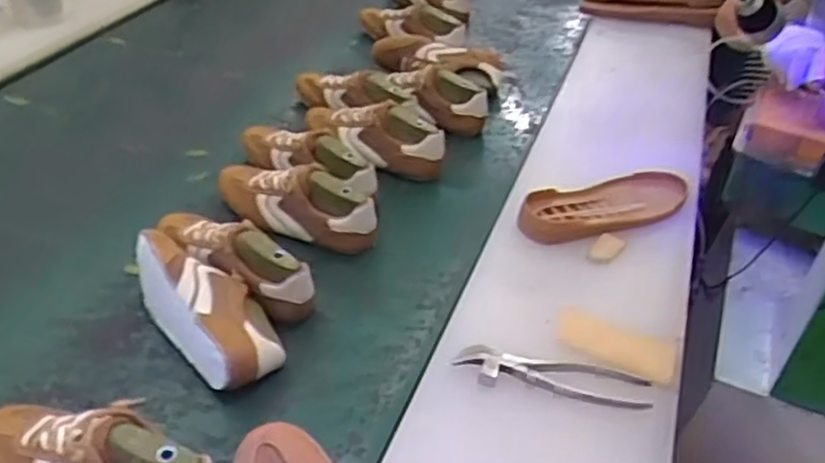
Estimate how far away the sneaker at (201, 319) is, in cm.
80.7
